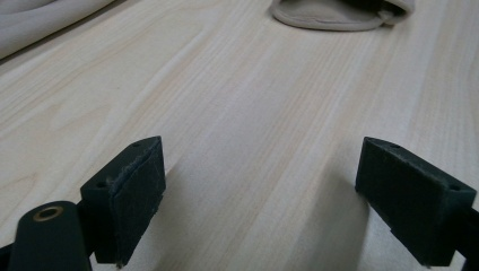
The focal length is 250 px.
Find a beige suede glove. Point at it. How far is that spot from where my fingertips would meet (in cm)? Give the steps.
Where the fingertips would meet: pixel (261, 149), depth ≈ 11.2 cm
Beige suede glove: pixel (340, 15), depth ≈ 15.4 cm
Forward = object depth - fingertip depth = 15.4 - 11.2 = 4.2 cm
Right of the fingertips ≈ 5.4 cm
Down from the fingertips ≈ -8.3 cm
Total distance = sqrt(forward^2 + right^2 + down^2) = sqrt(4.2^2 + 5.4^2 + (-8.3)^2) = 10.8 cm
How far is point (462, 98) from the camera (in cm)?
12.6
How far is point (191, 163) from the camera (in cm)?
10.8
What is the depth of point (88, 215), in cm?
5.8
